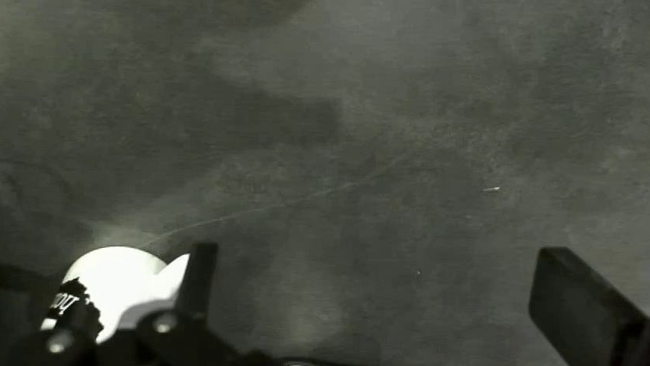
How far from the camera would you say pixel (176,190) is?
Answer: Approx. 36.1 cm
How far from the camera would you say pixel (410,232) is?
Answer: Approx. 39.1 cm
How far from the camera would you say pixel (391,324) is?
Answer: Approx. 42.9 cm
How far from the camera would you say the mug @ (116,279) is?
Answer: Approx. 33.9 cm
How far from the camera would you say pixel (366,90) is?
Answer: Approx. 34.1 cm
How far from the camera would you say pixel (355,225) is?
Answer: Approx. 38.4 cm
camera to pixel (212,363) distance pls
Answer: Approx. 9.4 cm
